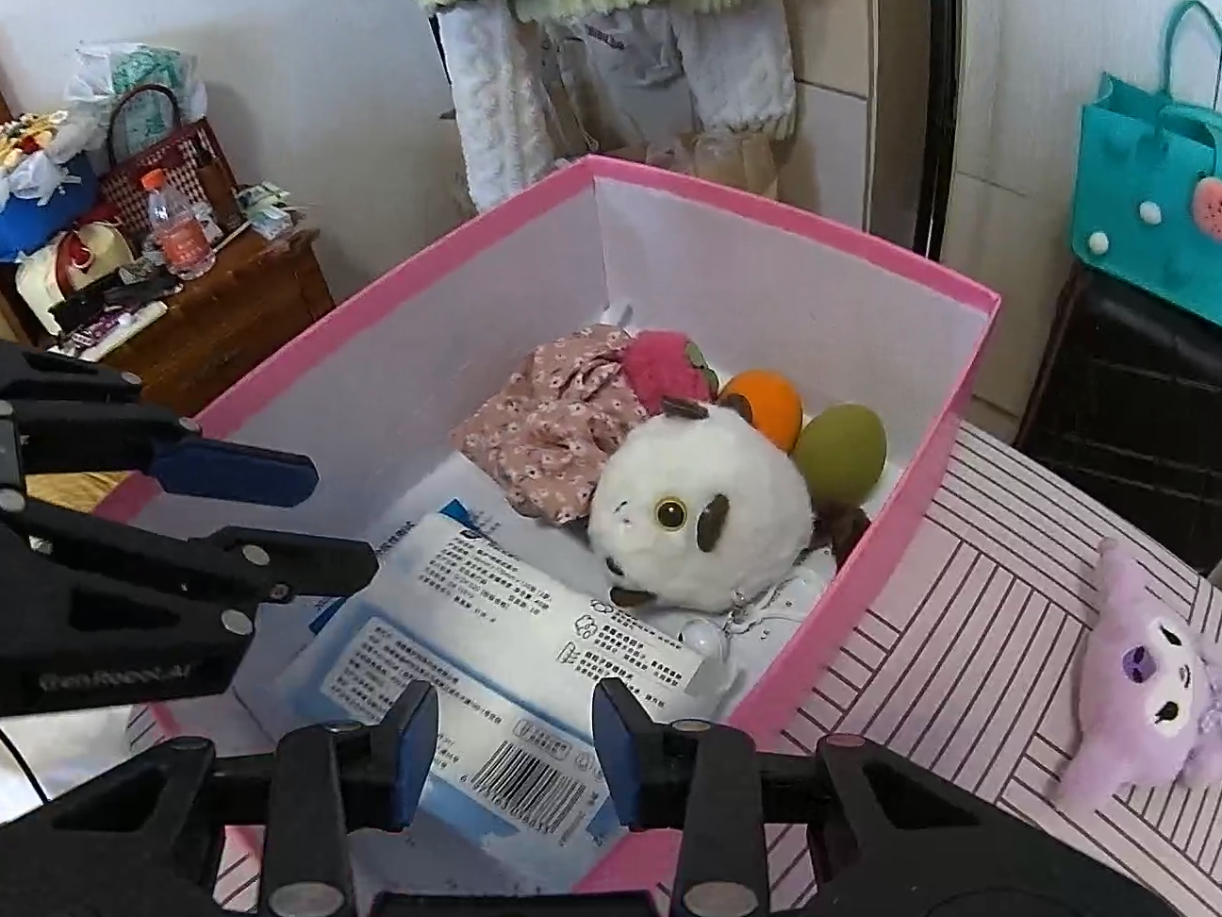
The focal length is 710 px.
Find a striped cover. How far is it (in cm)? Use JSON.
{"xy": [943, 602], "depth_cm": 25.2}
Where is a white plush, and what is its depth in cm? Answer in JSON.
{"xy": [698, 528], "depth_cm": 22.5}
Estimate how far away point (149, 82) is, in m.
0.819
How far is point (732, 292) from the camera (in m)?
0.298
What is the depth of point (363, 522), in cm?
32.3
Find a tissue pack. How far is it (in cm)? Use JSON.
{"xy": [509, 641], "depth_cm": 24.1}
